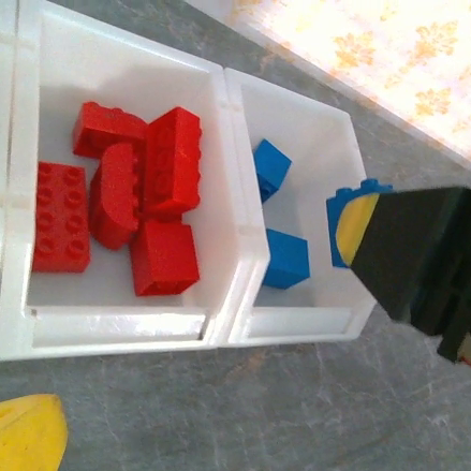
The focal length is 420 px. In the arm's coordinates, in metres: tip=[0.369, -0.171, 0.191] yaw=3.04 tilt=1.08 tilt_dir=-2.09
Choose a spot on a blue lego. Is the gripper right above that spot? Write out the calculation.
Blue lego: pixel (288, 267)
Going straight down, the gripper lands at: (75, 453)
Error right in the picture ≈ 0.115 m
Error up in the picture ≈ 0.125 m
Picture right, in the arm's axes = (cos(yaw), sin(yaw)) = (cos(3.04), sin(3.04)) = (-0.995, 0.101)
Picture up, in the arm's axes = (-sin(yaw), cos(yaw)) = (-0.101, -0.995)
Move = error right × picture right + error up × picture up = 0.115 × (-0.995, 0.101) + 0.125 × (-0.101, -0.995) = (-0.127, -0.113) m
Target = tip + move = (0.369, -0.171) + (-0.127, -0.113) = (0.242, -0.284) m
Distance to move = √((-0.127)² + (-0.113)²) = 0.170 m
Lined up (within 0.02 m)? 0.170 ≥ 0.02, so no
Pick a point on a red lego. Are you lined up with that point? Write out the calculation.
Red lego: pixel (162, 247)
Going straight down, the gripper lands at: (75, 453)
Error right in the picture ≈ 0.020 m
Error up in the picture ≈ 0.115 m
Picture right, in the arm's axes = (cos(yaw), sin(yaw)) = (cos(3.04), sin(3.04)) = (-0.995, 0.101)
Picture up, in the arm's axes = (-sin(yaw), cos(yaw)) = (-0.101, -0.995)
Move = error right × picture right + error up × picture up = 0.020 × (-0.995, 0.101) + 0.115 × (-0.101, -0.995) = (-0.032, -0.112) m
Target = tip + move = (0.369, -0.171) + (-0.032, -0.112) = (0.337, -0.283) m
Distance to move = √((-0.032)² + (-0.112)²) = 0.116 m
Lined up (within 0.02 m)? 0.116 ≥ 0.02, so no
